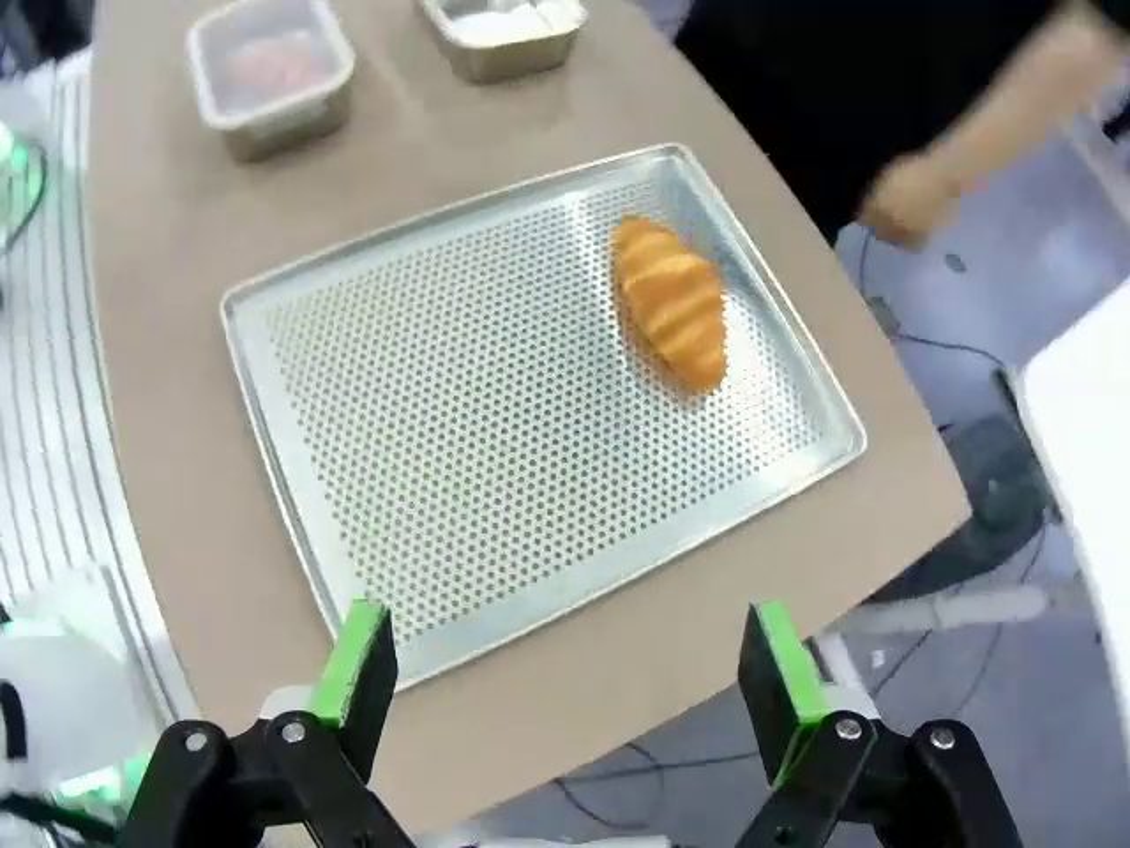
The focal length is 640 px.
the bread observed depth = 0.43 m
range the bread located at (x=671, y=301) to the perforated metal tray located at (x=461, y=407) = 0.16 m
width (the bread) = 0.07 m
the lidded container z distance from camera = 0.46 m
